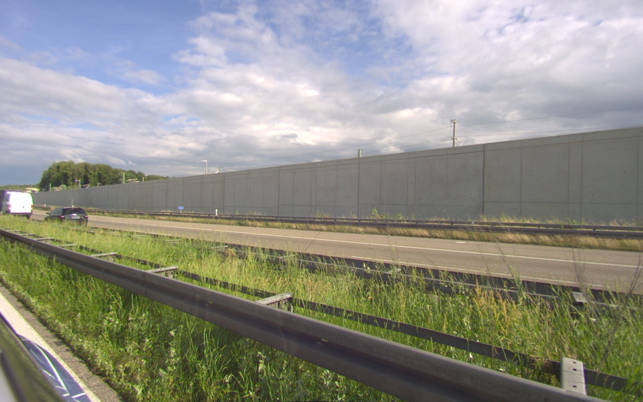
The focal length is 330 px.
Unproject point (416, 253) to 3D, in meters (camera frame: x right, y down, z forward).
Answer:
(3.50, 1.82, 11.67)

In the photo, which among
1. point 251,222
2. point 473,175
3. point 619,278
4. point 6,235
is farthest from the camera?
point 251,222

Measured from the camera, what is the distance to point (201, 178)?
45.1 m

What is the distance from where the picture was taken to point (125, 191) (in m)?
61.7

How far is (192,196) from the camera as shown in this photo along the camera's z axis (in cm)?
4646

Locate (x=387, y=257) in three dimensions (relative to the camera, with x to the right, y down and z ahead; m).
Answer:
(2.24, 1.76, 10.53)

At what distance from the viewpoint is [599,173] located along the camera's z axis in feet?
61.0

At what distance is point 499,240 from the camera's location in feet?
52.4

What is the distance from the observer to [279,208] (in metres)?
35.2

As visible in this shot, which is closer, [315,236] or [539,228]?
[539,228]

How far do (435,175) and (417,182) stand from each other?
141 centimetres

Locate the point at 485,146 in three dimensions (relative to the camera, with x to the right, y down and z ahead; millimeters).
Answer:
(11319, -3470, 22354)

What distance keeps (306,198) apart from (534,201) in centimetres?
1887

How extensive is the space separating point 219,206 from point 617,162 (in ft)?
123

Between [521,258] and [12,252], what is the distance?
14.0 metres

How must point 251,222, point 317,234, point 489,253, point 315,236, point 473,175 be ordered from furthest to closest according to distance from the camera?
point 251,222 > point 473,175 > point 317,234 > point 315,236 > point 489,253

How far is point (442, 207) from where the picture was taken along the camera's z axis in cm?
2419

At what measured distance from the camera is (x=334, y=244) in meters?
14.6

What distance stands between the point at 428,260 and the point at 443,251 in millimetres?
2728

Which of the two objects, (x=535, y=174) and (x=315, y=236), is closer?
(x=315, y=236)

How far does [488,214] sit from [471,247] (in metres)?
10.0

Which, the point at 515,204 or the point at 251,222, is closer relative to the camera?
the point at 515,204

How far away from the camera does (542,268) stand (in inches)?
341
